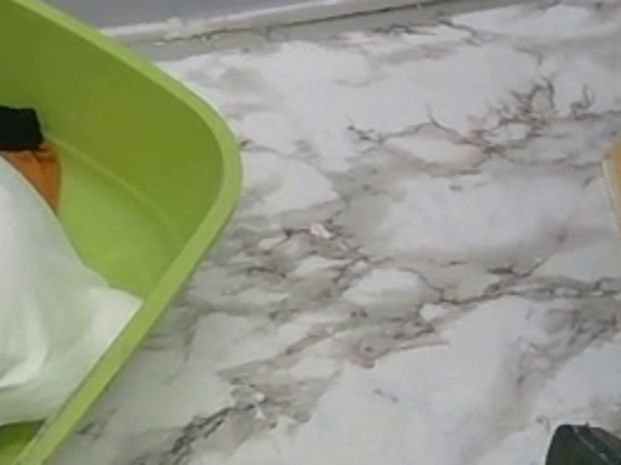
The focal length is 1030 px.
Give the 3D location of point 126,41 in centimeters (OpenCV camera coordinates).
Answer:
(-11.1, -11.4, 62.3)

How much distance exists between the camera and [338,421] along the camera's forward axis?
0.47 meters

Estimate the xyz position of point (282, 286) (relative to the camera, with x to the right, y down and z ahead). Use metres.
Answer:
(-0.014, 0.028, 0.516)

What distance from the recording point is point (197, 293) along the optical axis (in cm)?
50.3

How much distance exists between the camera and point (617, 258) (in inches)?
22.59

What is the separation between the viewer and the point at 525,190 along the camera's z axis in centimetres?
59.7

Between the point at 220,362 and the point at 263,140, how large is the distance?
0.15m

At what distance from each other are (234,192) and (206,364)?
0.288 feet

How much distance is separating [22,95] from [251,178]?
0.416ft

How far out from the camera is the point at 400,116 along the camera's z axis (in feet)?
2.02

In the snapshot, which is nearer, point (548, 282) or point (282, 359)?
point (282, 359)

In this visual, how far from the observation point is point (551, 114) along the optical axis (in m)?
0.65

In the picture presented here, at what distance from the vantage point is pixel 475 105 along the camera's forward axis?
2.089 feet

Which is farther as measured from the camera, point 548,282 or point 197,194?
point 548,282

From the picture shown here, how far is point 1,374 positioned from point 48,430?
2.28 inches

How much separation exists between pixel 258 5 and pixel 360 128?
0.12 meters

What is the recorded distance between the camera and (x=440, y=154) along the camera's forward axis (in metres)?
0.60

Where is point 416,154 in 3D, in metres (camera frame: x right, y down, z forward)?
(0.061, -0.044, 0.597)

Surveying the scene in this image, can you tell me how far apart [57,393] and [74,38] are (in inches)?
6.91

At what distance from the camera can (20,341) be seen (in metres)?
0.40
